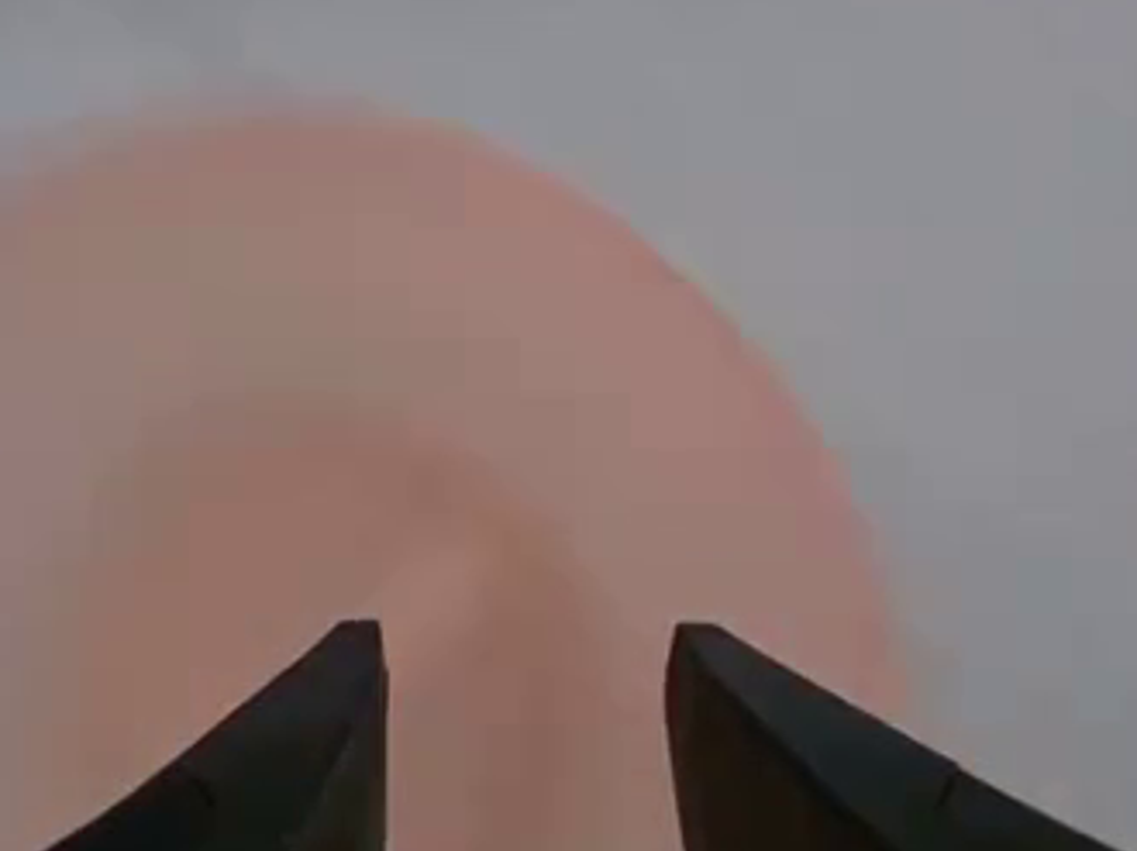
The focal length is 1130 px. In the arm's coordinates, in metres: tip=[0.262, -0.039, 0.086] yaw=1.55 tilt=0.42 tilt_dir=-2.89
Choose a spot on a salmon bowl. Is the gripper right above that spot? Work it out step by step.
Salmon bowl: pixel (273, 497)
Going straight down, the gripper lands at: (536, 594)
Gap right in the image ≈ -0.048 m
Gap up in the image ≈ 0.018 m
Image right, in the arm's axes = (cos(yaw), sin(yaw)) = (cos(1.55), sin(1.55)) = (0.021, 1.000)
Image up, in the arm's axes = (-sin(yaw), cos(yaw)) = (-1.000, 0.021)
Move = gap right * image right + gap up * image up = -0.048 * (0.021, 1.000) + 0.018 * (-1.000, 0.021) = (-0.019, -0.048) m
Target = tip + move = (0.262, -0.039) + (-0.019, -0.048) = (0.243, -0.087) m
Distance to move = sqrt((-0.019)^2 + (-0.048)^2) = 0.052 m
Lined up (within 0.02 m)? 0.052 >= 0.02, so no
